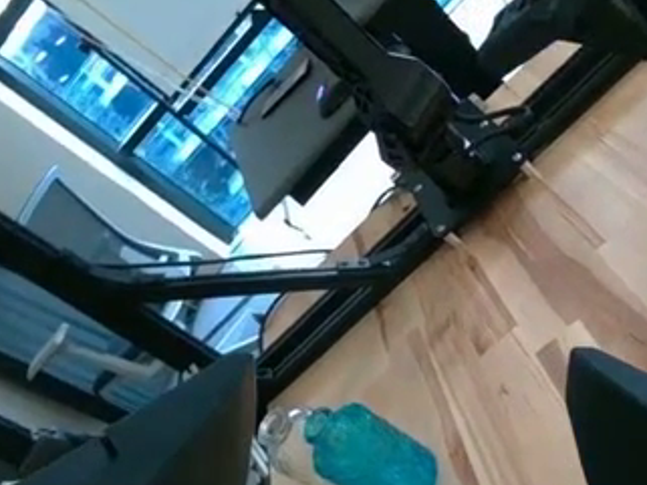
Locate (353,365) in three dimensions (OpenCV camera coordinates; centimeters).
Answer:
(3.4, 13.4, 70.6)

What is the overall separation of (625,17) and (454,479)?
0.35 m

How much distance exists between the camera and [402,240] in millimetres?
765

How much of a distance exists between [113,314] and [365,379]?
278mm

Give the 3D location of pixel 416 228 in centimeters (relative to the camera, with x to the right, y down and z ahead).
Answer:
(10.6, -1.6, 73.6)

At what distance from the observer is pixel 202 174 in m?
3.65

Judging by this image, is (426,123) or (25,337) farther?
(25,337)

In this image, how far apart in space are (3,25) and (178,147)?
1001 millimetres

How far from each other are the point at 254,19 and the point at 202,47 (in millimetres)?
294

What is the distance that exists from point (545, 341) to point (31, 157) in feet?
11.16

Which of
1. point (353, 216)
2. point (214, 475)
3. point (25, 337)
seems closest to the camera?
point (214, 475)

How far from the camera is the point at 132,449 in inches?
2.76

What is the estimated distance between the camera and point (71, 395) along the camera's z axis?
277.5 centimetres

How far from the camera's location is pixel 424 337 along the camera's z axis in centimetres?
63.8

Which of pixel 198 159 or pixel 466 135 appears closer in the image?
pixel 466 135

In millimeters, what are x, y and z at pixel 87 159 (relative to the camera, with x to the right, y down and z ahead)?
(-1251, -438, 3547)

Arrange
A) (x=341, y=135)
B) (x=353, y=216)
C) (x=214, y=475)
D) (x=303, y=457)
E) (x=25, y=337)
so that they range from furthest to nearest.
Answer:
(x=25, y=337), (x=341, y=135), (x=353, y=216), (x=303, y=457), (x=214, y=475)

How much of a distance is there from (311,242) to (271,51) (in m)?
2.40

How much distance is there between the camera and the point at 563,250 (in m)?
0.56

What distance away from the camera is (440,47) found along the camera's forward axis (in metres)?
1.03

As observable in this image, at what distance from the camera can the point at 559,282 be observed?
1.771ft

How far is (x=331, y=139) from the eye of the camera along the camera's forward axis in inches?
40.80

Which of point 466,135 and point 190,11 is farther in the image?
point 190,11
